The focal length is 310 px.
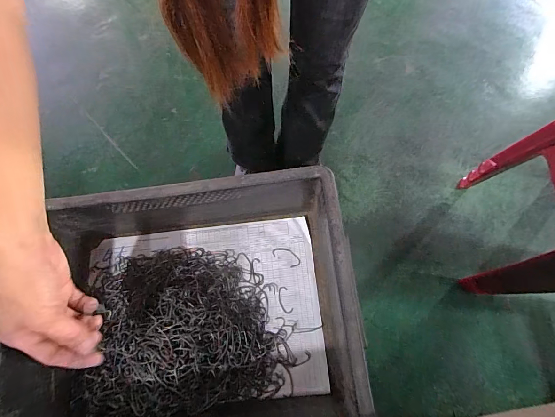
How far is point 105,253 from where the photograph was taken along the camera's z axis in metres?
0.418

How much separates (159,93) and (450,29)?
1.049m

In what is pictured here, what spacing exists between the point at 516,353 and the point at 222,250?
875mm

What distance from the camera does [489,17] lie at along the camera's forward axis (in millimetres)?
1142

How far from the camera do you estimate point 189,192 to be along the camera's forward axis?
0.317 meters

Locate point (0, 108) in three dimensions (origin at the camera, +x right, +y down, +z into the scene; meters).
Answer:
(-0.194, -0.070, 0.219)

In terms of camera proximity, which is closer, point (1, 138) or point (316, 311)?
point (1, 138)

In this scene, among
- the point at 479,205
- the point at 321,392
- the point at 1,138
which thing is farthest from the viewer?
the point at 479,205

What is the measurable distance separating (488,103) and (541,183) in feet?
0.997

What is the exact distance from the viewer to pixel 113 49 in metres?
1.131

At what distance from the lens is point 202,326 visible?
359mm

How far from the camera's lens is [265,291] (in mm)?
394

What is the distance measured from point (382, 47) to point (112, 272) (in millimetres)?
1131

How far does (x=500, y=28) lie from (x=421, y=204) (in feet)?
2.503

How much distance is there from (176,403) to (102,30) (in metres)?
1.330

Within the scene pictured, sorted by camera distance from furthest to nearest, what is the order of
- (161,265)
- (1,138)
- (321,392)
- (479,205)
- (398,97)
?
1. (398,97)
2. (479,205)
3. (161,265)
4. (321,392)
5. (1,138)

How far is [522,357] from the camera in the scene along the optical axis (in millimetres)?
828

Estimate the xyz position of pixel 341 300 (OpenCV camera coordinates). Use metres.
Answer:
(0.057, 0.083, 0.280)

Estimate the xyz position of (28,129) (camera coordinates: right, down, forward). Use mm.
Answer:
(-191, -60, 240)

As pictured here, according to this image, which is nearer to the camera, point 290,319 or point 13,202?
point 13,202

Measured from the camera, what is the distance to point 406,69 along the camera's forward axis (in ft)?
3.497

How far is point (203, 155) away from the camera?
38.08 inches

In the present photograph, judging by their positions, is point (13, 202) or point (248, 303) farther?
point (248, 303)
